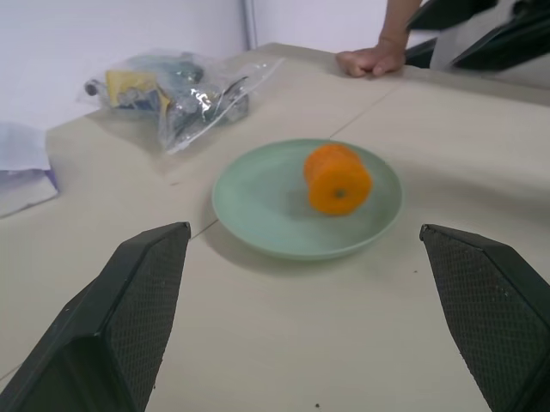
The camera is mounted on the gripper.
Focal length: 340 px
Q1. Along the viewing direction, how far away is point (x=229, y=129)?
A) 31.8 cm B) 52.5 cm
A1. B)

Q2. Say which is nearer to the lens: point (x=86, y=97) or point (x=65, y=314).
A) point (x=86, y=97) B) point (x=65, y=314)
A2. B)

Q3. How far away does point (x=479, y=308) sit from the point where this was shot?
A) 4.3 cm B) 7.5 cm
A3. B)

